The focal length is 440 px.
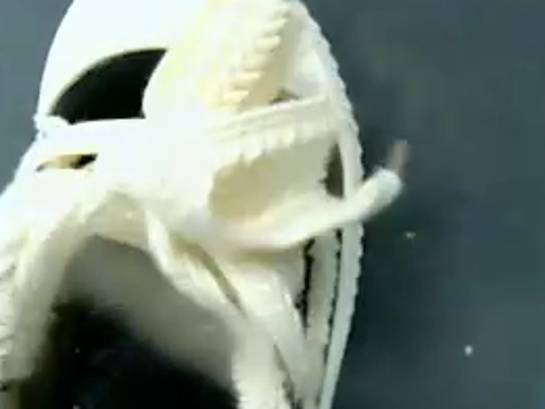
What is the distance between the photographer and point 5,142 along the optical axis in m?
0.165

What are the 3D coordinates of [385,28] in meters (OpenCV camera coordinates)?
(0.042, -0.068, 0.156)

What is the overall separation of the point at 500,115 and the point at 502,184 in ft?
0.088

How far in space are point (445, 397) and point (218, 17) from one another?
0.152 meters

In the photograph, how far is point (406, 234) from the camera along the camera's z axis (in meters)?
0.154

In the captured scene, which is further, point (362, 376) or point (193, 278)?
point (362, 376)

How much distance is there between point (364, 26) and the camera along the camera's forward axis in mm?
157

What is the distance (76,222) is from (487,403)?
0.161 metres

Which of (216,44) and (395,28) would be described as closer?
(216,44)

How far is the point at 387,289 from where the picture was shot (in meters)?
0.153

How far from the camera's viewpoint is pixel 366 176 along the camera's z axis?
0.154 meters

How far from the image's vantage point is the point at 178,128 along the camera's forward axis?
81 mm

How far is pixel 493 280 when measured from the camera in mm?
151

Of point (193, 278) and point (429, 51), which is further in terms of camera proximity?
point (429, 51)

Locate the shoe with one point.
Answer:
[170, 195]

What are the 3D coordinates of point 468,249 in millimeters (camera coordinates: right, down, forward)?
(72, 15, 152)

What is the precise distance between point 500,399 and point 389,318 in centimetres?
6.1

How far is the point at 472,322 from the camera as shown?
15.1 centimetres
